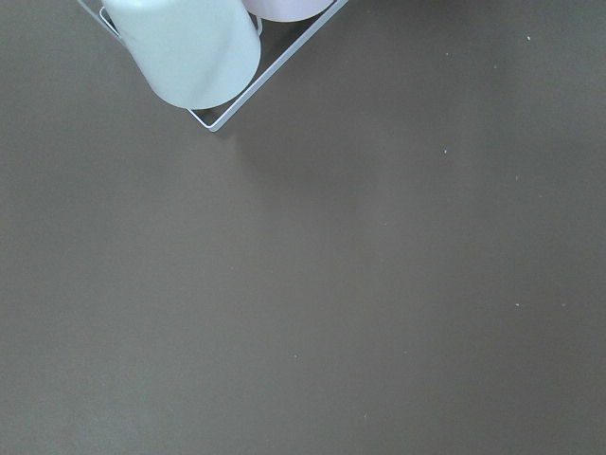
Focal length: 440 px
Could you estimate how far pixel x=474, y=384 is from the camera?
35.1cm.

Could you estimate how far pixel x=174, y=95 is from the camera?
26.0cm.

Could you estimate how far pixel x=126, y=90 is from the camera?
36.2cm.

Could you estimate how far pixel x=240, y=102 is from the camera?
35.3cm.

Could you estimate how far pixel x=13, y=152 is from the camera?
36.6cm.

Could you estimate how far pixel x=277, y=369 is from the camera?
35.8cm.

